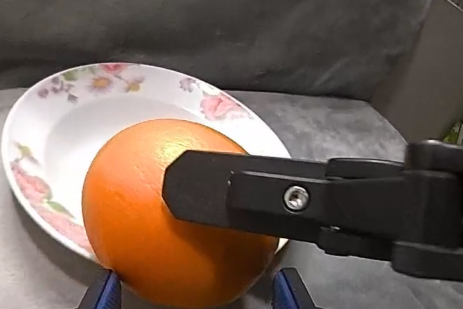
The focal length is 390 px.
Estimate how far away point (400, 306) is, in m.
0.218
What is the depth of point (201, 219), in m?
0.094
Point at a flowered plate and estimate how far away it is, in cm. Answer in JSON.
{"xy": [71, 113], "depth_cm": 23.8}
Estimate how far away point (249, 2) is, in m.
0.301
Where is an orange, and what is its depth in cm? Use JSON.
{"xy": [174, 263], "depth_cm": 10.8}
